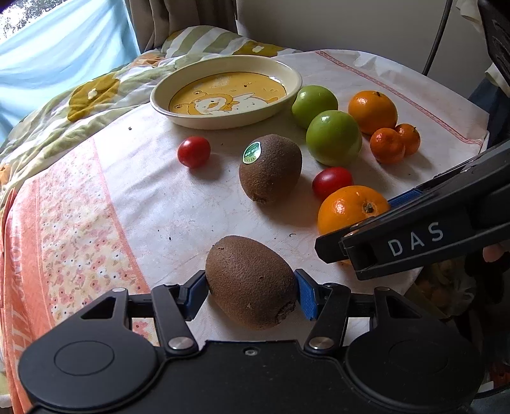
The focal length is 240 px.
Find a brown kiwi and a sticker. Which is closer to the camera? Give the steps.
Brown kiwi: pixel (252, 283), depth ~ 12.3 cm
Sticker: pixel (252, 153), depth ~ 18.6 cm
Compare the depths: 12.3 < 18.6
Closer: brown kiwi
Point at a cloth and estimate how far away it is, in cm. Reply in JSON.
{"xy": [115, 214], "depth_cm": 20.6}
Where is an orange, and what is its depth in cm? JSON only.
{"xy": [351, 204], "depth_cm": 14.7}
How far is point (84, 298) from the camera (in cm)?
16.1
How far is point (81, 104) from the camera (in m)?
0.677
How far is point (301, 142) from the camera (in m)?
0.245
